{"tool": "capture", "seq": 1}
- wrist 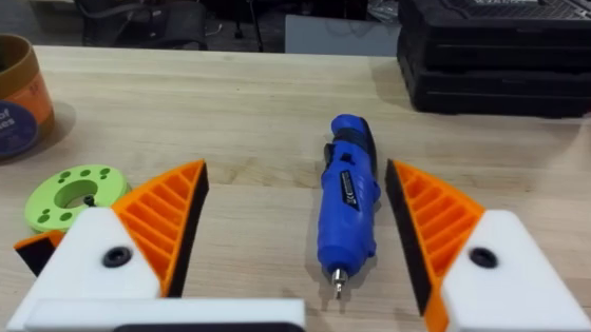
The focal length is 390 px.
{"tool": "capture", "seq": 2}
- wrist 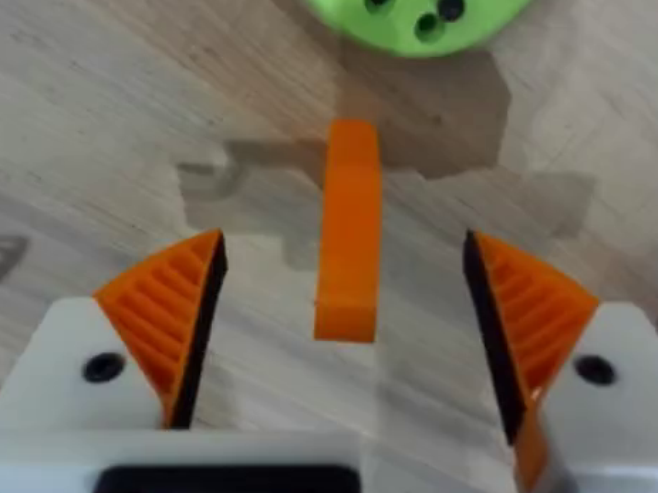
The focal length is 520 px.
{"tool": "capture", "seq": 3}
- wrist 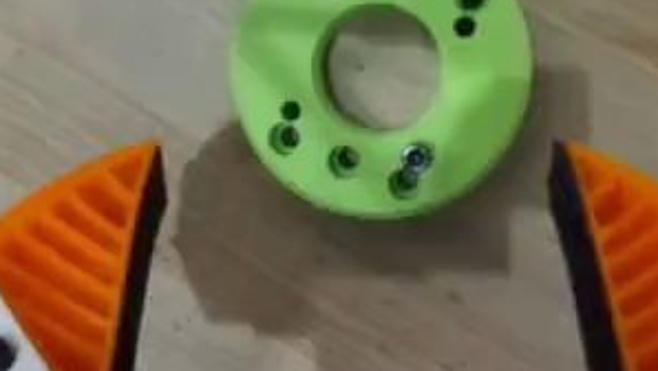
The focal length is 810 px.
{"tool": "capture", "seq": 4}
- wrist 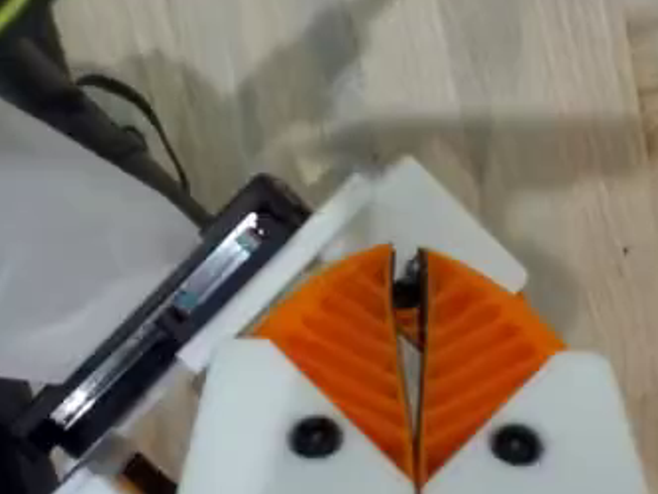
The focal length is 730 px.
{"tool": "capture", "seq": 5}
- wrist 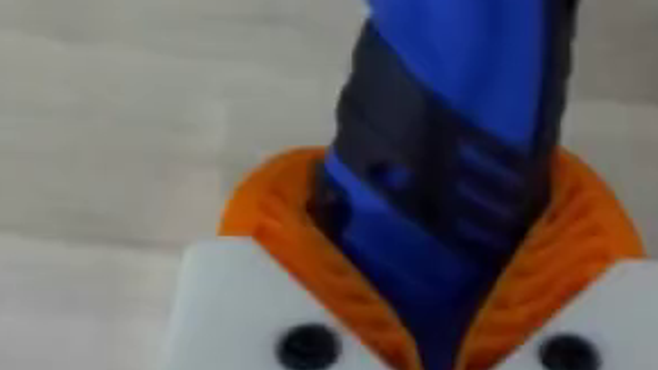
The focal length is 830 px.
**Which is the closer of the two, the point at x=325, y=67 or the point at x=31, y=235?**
point at x=325, y=67

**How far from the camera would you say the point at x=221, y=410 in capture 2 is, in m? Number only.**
0.331

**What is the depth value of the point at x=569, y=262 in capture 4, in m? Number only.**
0.379

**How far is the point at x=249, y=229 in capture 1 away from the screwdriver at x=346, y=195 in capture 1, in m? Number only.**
0.098

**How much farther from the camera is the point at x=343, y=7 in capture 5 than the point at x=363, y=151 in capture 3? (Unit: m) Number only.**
0.069

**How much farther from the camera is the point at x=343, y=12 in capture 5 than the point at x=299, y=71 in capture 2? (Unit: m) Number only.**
0.103

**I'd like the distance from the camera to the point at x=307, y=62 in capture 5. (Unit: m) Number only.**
0.321

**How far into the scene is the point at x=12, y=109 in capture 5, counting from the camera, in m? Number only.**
0.349

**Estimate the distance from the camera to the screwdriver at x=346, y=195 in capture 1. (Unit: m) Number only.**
0.338

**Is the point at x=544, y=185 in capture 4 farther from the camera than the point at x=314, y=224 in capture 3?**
Yes

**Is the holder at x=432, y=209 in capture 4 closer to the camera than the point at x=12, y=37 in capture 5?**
Yes

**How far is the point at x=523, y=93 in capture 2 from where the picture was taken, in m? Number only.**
0.210

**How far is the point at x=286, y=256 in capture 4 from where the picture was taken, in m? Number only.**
0.200

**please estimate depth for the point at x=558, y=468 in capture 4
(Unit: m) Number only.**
0.114

